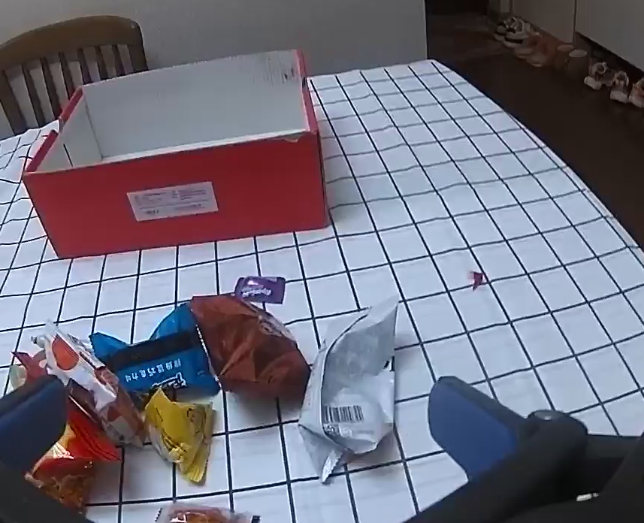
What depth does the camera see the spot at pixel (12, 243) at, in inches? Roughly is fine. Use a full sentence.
From the lens, the spot at pixel (12, 243) is about 22 inches away.

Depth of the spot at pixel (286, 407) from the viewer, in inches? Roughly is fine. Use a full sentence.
Along the camera's viewing axis, the spot at pixel (286, 407) is 15 inches out.

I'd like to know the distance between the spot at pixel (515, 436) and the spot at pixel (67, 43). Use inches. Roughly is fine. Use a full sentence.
A straight line from the spot at pixel (515, 436) to the spot at pixel (67, 43) would be 56 inches long.

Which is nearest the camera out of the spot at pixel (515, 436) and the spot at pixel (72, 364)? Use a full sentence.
In the comparison between the spot at pixel (515, 436) and the spot at pixel (72, 364), the closer to the camera is the spot at pixel (515, 436).

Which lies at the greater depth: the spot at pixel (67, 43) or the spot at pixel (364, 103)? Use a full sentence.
Of the pair the spot at pixel (67, 43) and the spot at pixel (364, 103), the one farther out is the spot at pixel (67, 43).

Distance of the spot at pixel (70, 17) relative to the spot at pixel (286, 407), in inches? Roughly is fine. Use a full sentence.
The segment joining the spot at pixel (286, 407) and the spot at pixel (70, 17) has a length of 49 inches.

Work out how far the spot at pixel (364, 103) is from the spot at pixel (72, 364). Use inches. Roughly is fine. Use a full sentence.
In the real scene, the spot at pixel (364, 103) and the spot at pixel (72, 364) are separated by 21 inches, point to point.

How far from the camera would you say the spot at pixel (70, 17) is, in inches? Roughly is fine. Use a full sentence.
The depth of the spot at pixel (70, 17) is 48 inches.

